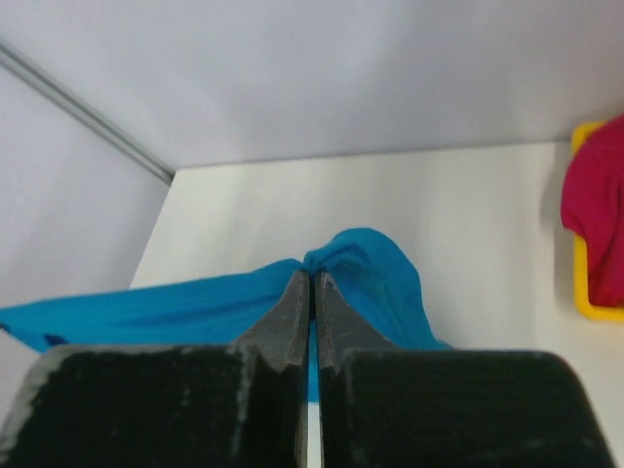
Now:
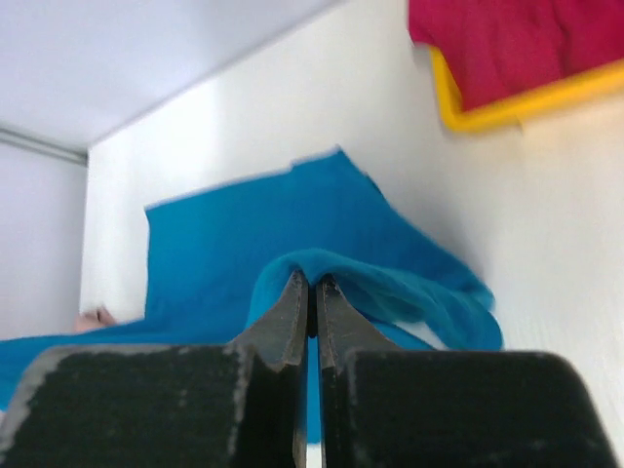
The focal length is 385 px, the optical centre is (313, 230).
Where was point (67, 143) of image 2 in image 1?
[162, 161]
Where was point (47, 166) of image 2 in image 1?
[136, 174]
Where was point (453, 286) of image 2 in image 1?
hidden
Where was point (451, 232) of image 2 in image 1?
hidden
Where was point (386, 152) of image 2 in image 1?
[494, 299]
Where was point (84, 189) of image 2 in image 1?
[157, 204]
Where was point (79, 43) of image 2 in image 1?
[239, 100]
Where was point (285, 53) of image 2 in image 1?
[411, 169]
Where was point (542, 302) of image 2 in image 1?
out of view
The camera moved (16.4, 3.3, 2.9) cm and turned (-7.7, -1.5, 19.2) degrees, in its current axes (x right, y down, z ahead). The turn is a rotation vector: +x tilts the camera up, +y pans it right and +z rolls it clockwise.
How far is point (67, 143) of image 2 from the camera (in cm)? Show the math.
In image 1: (162, 161)
Lens distortion: small
Without the rotation = (162, 161) rotated by (7.7, 1.5, -19.2) degrees = (147, 161)
Parallax in x = 147 - 67 = 80 px
Pixels from centre = 147 - 313 = -166 px
Depth = (focal length * move right - pixels from centre * move ahead) / parallax = (385 * 16.4 - (-166) * 2.9) / 80 = (6314 - (-481.4)) / 80 = 6795.4 / 80 = 84.9 cm
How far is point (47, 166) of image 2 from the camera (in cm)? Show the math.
In image 1: (136, 174)
Lens distortion: small
Without the rotation = (136, 174) rotated by (7.7, 1.5, -19.2) degrees = (128, 183)
Parallax in x = 128 - 47 = 81 px
Pixels from centre = 128 - 313 = -185 px
Depth = (focal length * move right - pixels from centre * move ahead) / parallax = (385 * 16.4 - (-185) * 2.9) / 81 = (6314 - (-536.5)) / 81 = 6850.5 / 81 = 84.6 cm
